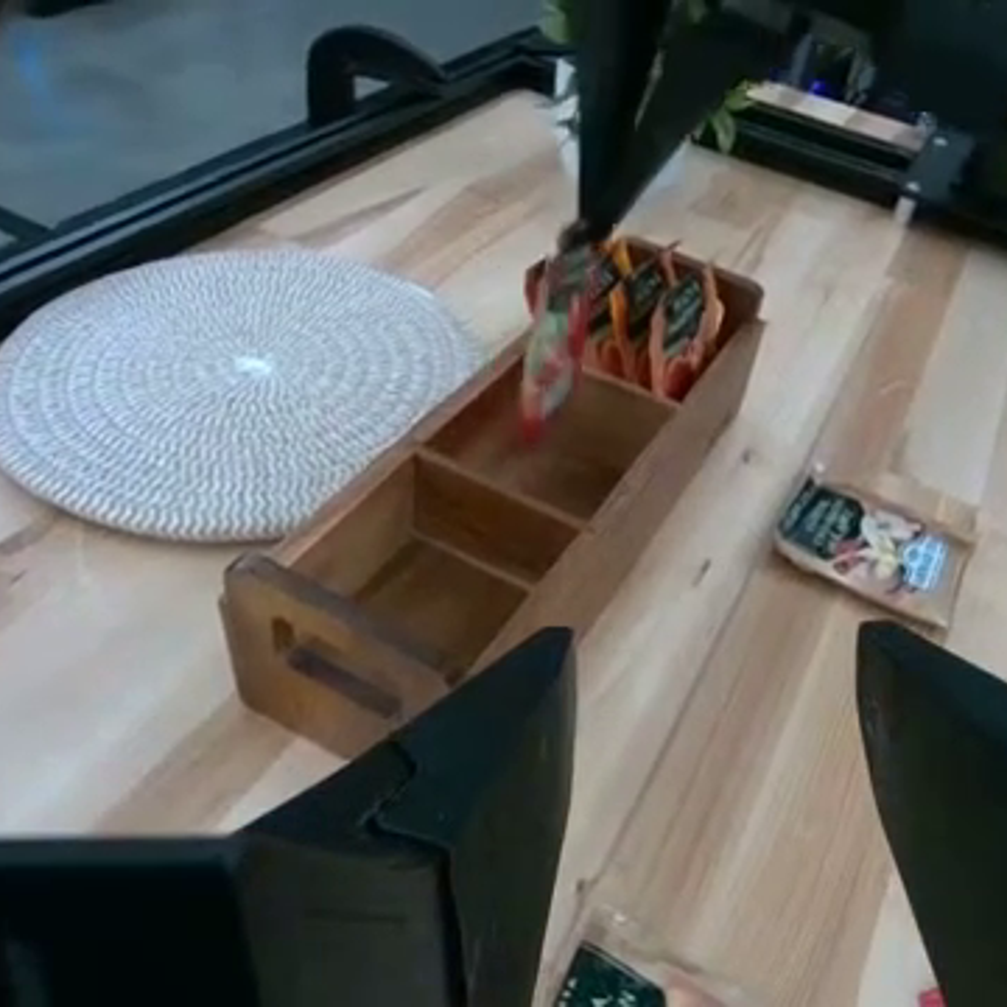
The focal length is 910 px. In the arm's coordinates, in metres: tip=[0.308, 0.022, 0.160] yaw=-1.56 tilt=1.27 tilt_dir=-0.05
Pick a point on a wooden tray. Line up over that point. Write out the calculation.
Wooden tray: at (476, 544)
Where the gripper would land: below the picture
Gap right in the picture ≈ -0.043 m
Gap up in the picture ≈ 0.169 m
Picture right, in the arm's axes = (cos(yaw), sin(yaw)) = (cos(-1.56), sin(-1.56)) = (0.011, -1.000)
Picture up, in the arm's axes = (-sin(yaw), cos(yaw)) = (1.000, 0.011)
Move = gap right × picture right + gap up × picture up = -0.043 × (0.011, -1.000) + 0.169 × (1.000, 0.011) = (0.169, 0.045) m
New position = tip + move = (0.308, 0.022) + (0.169, 0.045) = (0.477, 0.067) m
Distance to move = √(0.169² + 0.045²) = 0.175 m
Already lined up (within 0.02 m)? 0.175 ≥ 0.02, so no
